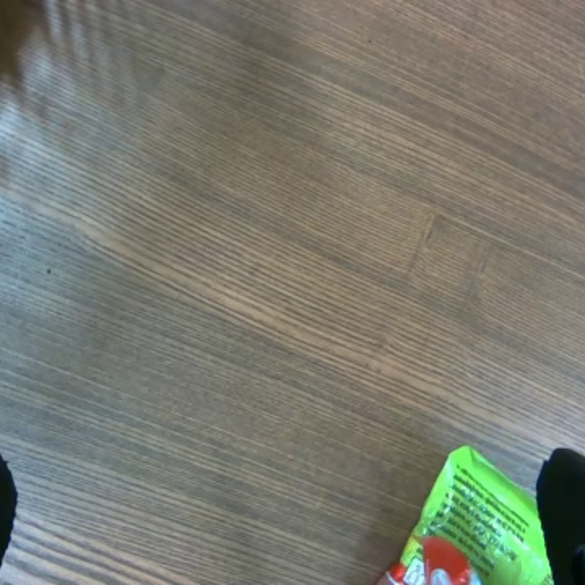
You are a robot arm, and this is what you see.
<question>What's the camera's distance to the green packet at [478, 511] in cm?</question>
<answer>25.6 cm.</answer>
<question>Shift needed to aim at the green packet at [478, 511], excluding any forward motion in cm?</question>
<answer>Right: 9.7 cm, down: 13.6 cm.</answer>
